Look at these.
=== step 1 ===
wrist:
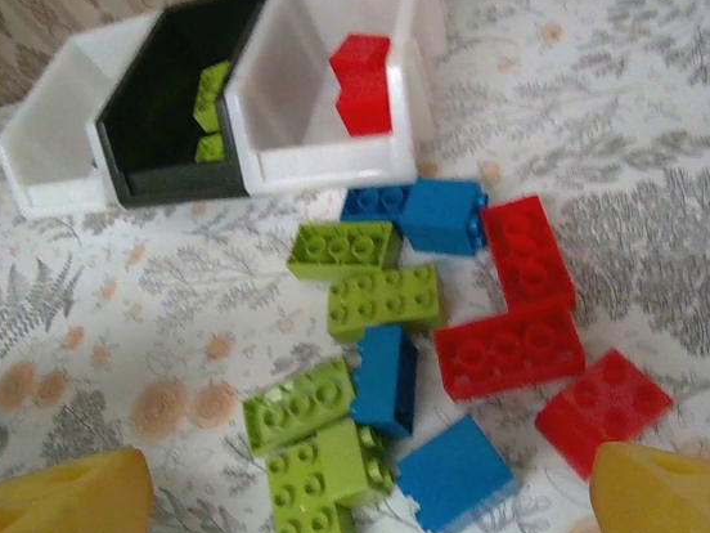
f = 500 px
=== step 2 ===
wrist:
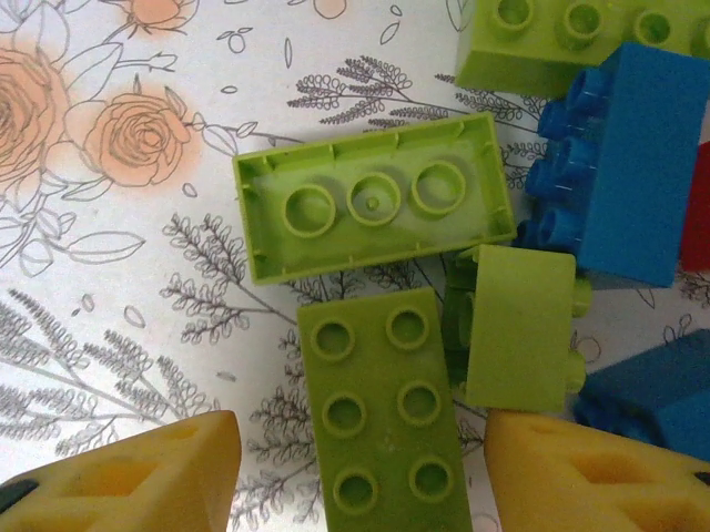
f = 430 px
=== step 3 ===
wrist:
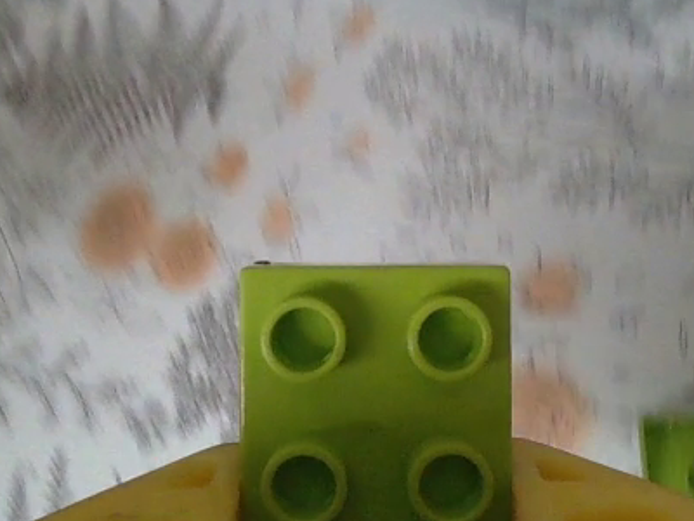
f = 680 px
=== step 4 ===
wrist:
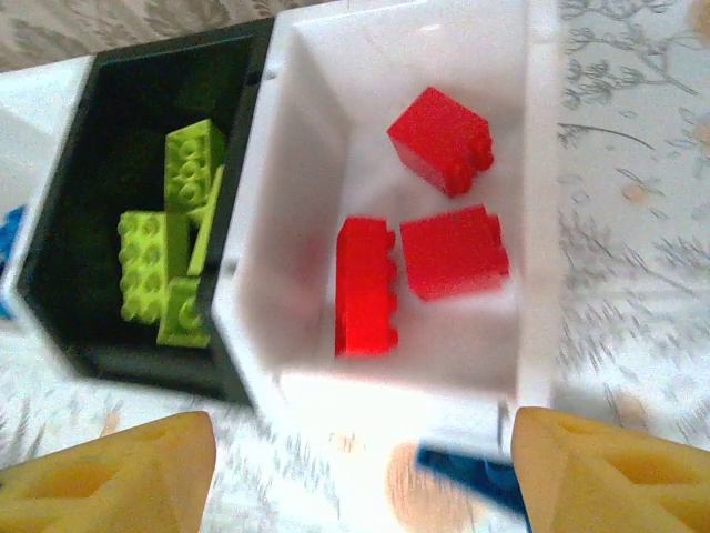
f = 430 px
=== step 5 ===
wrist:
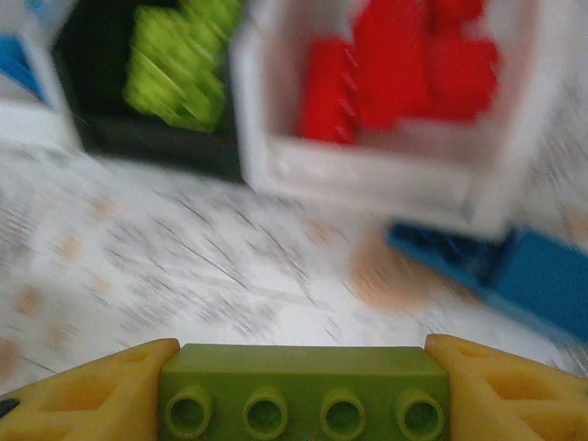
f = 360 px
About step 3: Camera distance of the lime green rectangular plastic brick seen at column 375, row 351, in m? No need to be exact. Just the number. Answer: 0.08
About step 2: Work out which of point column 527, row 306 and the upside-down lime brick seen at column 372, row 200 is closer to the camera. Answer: point column 527, row 306
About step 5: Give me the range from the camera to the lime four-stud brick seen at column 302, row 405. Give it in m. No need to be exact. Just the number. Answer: 0.07
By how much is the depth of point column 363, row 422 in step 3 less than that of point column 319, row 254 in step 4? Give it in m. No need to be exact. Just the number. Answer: 0.15
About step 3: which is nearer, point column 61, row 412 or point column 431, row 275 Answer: point column 431, row 275
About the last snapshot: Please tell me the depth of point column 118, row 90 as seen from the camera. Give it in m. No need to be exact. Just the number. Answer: 0.23
